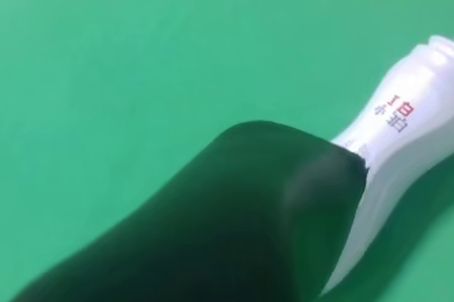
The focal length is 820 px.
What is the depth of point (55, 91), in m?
0.473
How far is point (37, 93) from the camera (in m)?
0.480
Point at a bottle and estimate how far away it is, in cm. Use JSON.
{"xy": [434, 101], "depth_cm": 30.9}
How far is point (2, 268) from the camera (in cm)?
43.7
